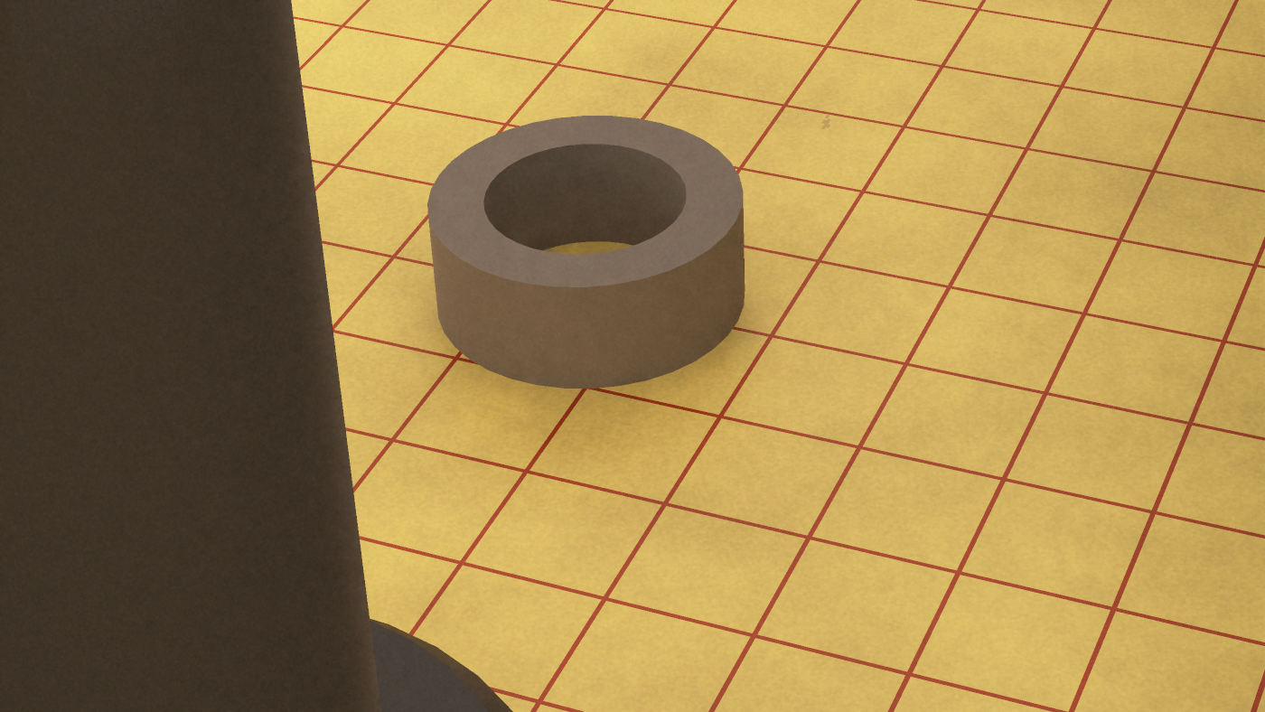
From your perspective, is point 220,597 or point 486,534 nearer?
point 220,597

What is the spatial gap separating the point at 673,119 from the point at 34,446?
10.19 inches

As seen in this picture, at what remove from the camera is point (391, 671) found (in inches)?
12.64

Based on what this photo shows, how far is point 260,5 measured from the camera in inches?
9.21

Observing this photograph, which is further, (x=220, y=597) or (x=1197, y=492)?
(x=1197, y=492)

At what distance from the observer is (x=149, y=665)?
0.256 metres

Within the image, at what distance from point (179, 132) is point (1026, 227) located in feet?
0.815

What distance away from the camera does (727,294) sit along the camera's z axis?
1.405ft

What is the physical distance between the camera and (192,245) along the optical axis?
234 millimetres

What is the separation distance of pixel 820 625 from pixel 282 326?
14.6cm

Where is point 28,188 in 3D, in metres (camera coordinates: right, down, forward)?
(-0.049, -0.014, 0.224)

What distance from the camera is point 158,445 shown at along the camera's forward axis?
24.3 centimetres

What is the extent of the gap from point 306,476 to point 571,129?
0.642 ft

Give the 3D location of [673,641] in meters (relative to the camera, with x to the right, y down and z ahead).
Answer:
(0.006, 0.039, 0.375)

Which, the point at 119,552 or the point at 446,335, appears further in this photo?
the point at 446,335

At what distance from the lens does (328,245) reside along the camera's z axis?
458 mm

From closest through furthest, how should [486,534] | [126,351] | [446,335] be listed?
[126,351], [486,534], [446,335]

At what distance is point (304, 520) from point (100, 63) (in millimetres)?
58

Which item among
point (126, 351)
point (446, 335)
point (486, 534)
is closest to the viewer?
point (126, 351)

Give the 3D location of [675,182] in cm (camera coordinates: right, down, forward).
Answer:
(0.7, -2.8, 43.9)

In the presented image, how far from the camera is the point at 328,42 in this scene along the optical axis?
513 millimetres

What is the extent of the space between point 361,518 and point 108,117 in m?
0.181

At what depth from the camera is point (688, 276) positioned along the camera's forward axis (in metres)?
0.417
